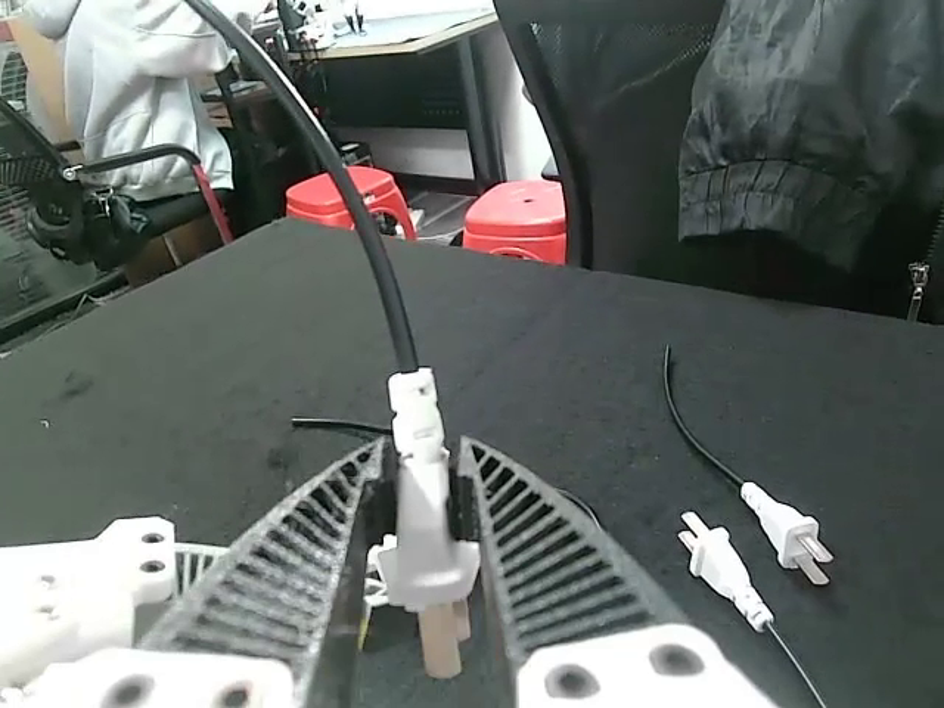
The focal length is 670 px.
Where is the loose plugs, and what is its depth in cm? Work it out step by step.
Position in the image: (722, 558)
Endpoints: (687, 511), (744, 618)
Size in the image = sqrt((744 - 687)^2 + (618 - 511)^2) = 121 px
Real size: about 5.0 cm
Distance = focal length * real size / size in the image = 670 * 5.0 / 121 = 27.7 cm
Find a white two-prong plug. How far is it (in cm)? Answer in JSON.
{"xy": [421, 539], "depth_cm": 12.4}
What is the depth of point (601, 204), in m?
0.629
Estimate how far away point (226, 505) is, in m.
0.353
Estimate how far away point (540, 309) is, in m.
0.459
